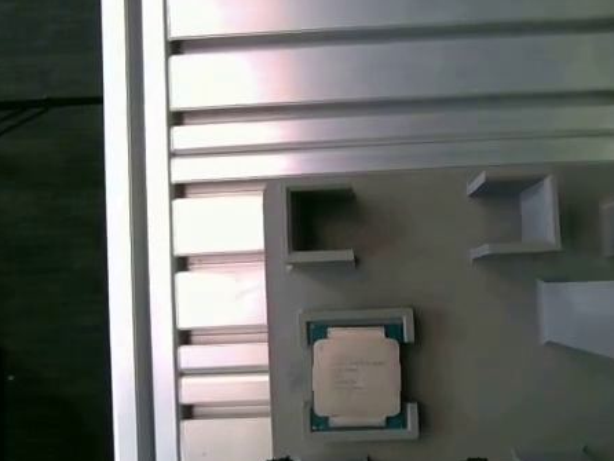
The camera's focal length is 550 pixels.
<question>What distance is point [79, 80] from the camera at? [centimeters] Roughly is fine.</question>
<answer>124 cm</answer>
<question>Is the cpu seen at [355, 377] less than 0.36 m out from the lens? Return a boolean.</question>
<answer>true</answer>
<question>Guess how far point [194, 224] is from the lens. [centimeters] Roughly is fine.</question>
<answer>30 cm</answer>
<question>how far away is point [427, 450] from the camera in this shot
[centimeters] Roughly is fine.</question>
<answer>27 cm</answer>
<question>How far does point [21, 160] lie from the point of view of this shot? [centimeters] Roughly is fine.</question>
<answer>123 cm</answer>
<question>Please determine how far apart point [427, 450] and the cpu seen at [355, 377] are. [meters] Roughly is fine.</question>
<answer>0.06 m</answer>
